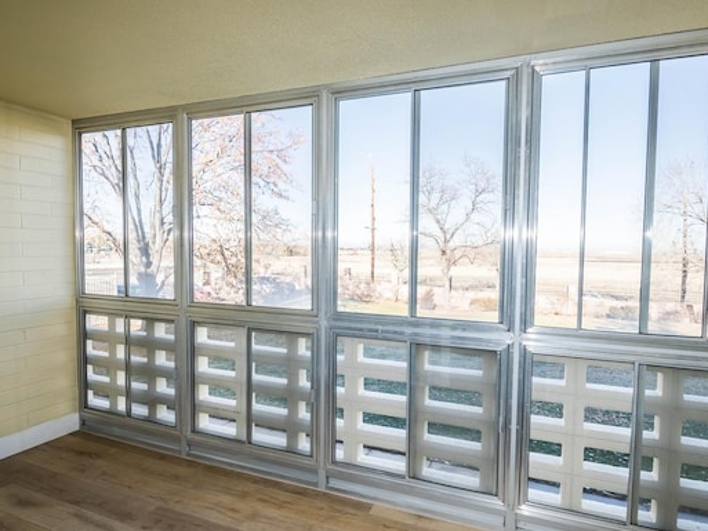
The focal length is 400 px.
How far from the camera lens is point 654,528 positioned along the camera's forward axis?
199 centimetres

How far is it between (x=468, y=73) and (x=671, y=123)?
107 cm

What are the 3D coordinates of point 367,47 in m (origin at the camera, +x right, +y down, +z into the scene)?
(0.08, -1.14, 2.14)

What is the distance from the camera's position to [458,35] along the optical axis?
1982 mm

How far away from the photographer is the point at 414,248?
2.49 metres

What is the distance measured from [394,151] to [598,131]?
113 cm

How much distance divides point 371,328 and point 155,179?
2.14 meters

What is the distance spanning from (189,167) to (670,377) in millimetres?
3356

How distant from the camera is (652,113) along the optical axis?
78.7 inches

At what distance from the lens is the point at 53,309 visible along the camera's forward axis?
11.4ft

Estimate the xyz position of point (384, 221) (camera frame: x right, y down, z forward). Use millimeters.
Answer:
(200, -279, 2578)

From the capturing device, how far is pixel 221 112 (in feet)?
9.89

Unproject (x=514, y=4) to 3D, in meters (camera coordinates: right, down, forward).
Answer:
(0.69, -1.12, 1.73)

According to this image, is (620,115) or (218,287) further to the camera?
(218,287)

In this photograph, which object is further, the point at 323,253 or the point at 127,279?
the point at 127,279

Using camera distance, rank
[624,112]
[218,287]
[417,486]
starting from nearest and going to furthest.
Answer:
[624,112], [417,486], [218,287]

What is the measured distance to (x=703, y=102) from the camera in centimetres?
193

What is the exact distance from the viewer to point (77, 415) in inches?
143

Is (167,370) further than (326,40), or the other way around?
(167,370)

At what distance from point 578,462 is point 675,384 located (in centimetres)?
65

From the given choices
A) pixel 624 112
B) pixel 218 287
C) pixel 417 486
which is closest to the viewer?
pixel 624 112

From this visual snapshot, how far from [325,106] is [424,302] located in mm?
1422

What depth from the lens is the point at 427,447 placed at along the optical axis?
2464mm
